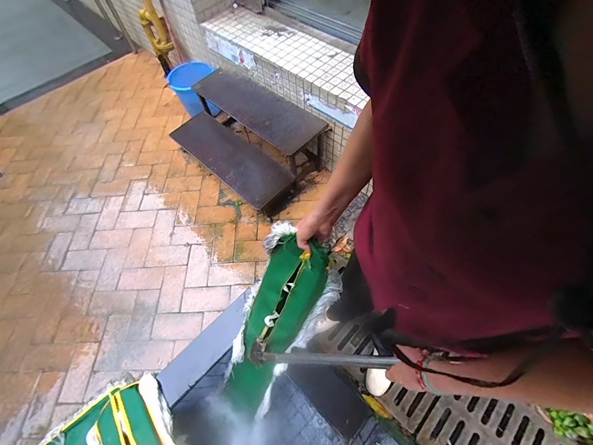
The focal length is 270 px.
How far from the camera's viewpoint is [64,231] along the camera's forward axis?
150.7cm

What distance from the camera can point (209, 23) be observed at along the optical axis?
1537 mm

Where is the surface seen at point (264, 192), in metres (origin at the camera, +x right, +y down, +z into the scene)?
(-0.161, -0.152, 1.387)

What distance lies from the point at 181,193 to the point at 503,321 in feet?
5.217

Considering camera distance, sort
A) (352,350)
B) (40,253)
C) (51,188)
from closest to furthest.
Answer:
(352,350) → (40,253) → (51,188)

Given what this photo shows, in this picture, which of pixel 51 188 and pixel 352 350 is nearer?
pixel 352 350

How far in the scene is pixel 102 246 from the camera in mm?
1454

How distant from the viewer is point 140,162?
1716 mm

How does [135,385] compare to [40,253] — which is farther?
[40,253]

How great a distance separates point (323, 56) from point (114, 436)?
5.343ft

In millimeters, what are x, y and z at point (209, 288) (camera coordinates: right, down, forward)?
(-410, 313, 1297)

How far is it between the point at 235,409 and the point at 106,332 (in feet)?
2.288

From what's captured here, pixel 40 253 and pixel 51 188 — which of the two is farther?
pixel 51 188

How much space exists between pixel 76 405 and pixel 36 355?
1.028ft

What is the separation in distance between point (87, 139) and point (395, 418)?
91.05 inches

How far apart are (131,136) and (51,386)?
4.665 ft

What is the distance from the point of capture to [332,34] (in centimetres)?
140.1

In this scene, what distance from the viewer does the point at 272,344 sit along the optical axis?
0.779 m

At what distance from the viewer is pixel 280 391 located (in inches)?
41.58

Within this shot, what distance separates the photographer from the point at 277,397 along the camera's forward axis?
1050mm

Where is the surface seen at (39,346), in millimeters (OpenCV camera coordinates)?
(-1142, 553, 1219)

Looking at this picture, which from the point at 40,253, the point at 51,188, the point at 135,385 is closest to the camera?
the point at 135,385

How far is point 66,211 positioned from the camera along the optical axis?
1.575m
